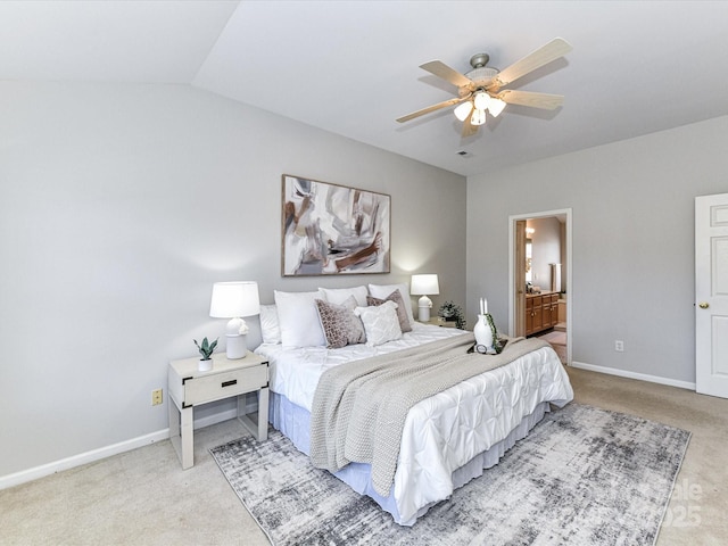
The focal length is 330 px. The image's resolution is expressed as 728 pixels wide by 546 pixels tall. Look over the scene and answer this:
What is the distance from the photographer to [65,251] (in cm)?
218

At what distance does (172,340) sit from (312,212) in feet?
5.63

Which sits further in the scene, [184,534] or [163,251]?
[163,251]

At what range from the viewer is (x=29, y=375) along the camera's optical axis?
2.08 metres

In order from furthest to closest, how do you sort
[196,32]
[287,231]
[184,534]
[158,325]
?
[287,231] → [158,325] → [196,32] → [184,534]

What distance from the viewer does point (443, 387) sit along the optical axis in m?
1.89

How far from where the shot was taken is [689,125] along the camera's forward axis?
3506 mm

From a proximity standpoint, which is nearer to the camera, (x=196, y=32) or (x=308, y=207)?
(x=196, y=32)

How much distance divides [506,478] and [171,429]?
241 cm

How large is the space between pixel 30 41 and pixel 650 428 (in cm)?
481

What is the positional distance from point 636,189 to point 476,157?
1.86 metres

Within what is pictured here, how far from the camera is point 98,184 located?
229cm

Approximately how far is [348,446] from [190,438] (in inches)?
44.4

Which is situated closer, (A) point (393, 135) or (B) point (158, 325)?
(B) point (158, 325)

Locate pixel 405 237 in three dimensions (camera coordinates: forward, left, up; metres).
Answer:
(4.48, -0.56, 0.48)

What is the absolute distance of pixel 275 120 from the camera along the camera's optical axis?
10.4ft

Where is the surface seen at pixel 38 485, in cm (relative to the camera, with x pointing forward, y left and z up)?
(203, 199, -129)

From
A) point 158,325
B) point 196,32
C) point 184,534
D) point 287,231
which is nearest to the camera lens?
point 184,534

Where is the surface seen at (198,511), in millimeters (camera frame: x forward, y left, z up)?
(1797, 894, -1287)

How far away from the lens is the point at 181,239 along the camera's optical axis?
2.64 m

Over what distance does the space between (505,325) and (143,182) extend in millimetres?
4785

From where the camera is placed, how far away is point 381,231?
163 inches

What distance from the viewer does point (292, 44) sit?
2.17 meters
